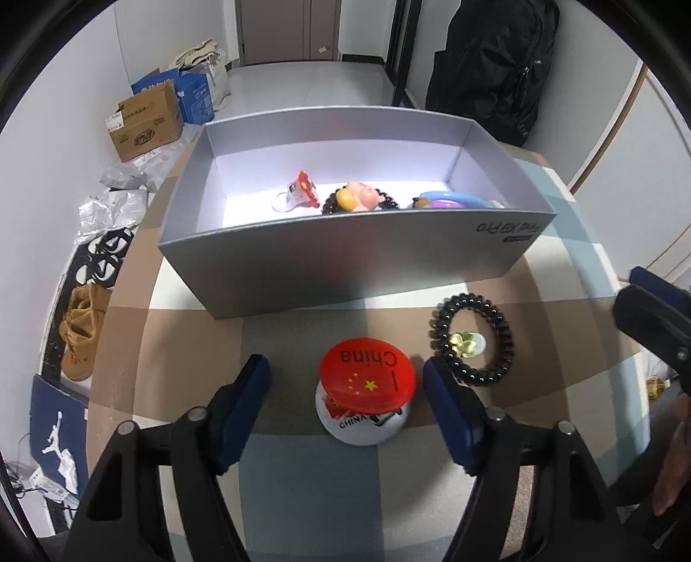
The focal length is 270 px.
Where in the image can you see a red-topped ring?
(300, 190)

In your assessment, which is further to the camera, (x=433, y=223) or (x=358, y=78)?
(x=358, y=78)

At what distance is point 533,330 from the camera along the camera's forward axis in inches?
5.40

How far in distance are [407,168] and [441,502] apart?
21.0 cm

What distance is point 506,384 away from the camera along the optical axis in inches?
4.76

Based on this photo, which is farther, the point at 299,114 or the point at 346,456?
the point at 299,114

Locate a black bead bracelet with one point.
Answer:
[471, 340]

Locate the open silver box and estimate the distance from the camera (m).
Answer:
(346, 277), 0.118 m

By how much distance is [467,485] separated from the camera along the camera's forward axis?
0.312ft

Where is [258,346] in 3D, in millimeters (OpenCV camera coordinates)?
(-42, 25, 124)

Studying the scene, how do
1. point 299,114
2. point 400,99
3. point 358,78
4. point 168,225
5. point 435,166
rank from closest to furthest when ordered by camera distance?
1. point 168,225
2. point 299,114
3. point 435,166
4. point 400,99
5. point 358,78

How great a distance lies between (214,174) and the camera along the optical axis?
13.9 centimetres

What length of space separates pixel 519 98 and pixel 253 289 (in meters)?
0.50

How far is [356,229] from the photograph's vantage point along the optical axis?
9.1 cm

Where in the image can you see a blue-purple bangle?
(454, 201)

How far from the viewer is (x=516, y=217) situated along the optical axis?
3.89 inches

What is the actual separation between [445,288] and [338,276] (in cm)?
6.8

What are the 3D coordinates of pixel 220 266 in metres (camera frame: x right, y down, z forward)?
(-0.047, -0.011, 0.092)

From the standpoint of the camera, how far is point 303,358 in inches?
4.83

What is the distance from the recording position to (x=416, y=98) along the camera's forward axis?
98.1 centimetres

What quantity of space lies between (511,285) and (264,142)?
183 mm
